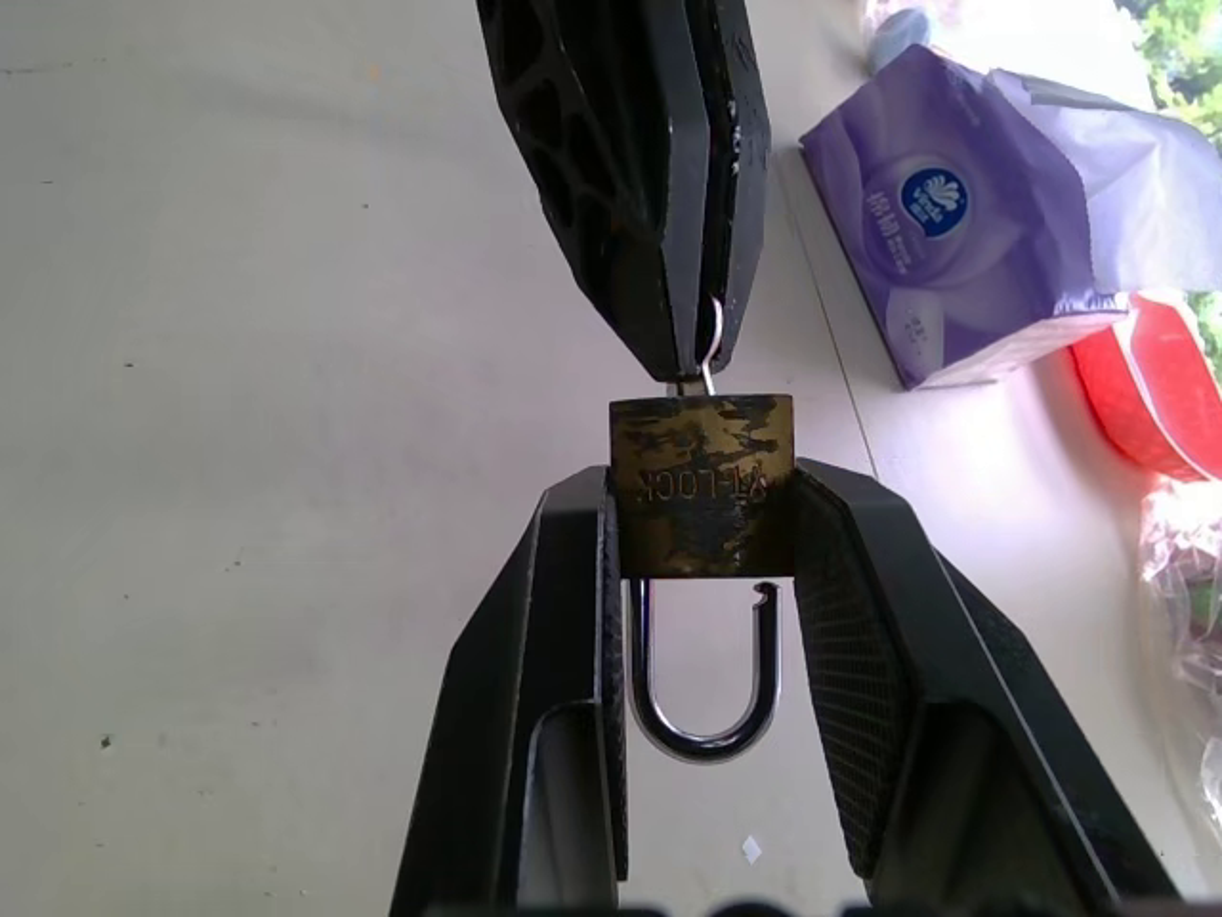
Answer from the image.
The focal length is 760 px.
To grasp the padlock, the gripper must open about 0.021 meters.
